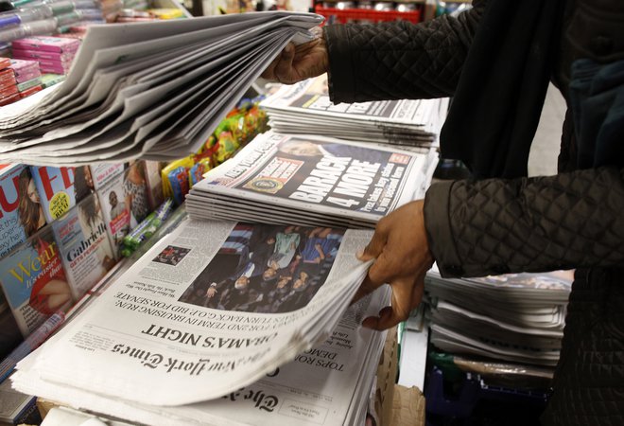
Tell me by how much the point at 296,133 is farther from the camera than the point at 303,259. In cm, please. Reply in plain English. The point at 296,133 is farther by 27.2 centimeters.
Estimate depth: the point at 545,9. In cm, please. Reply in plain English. I'd estimate 67.2 centimeters.
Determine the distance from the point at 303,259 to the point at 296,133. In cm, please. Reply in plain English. ~32.2 centimeters
